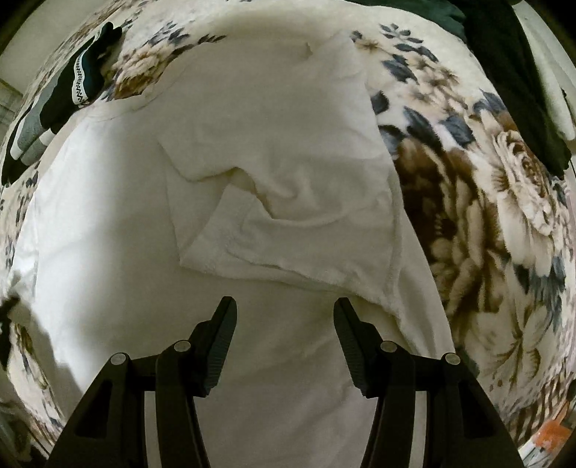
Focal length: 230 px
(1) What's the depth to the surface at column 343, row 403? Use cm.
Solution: 10 centimetres.
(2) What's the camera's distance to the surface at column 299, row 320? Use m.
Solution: 0.11 metres.
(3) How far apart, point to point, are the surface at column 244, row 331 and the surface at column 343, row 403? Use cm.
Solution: 7 centimetres.
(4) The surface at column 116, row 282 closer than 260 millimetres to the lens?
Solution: Yep.
